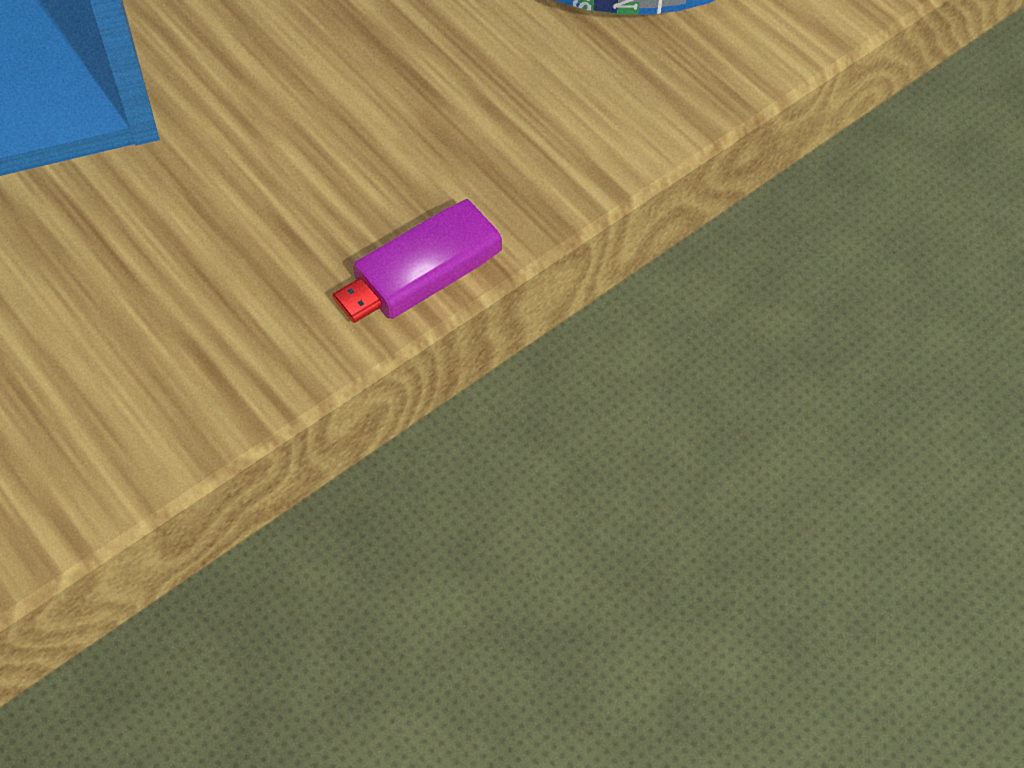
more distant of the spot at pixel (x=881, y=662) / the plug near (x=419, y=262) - the spot at pixel (x=881, y=662)
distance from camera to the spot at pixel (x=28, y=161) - 12.7 inches
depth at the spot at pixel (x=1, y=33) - 13.3 inches
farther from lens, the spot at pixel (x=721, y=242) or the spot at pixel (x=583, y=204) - the spot at pixel (x=721, y=242)
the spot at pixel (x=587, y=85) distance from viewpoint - 13.4 inches
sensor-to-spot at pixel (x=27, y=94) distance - 13.0 inches
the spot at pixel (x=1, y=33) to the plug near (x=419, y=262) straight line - 4.6 inches
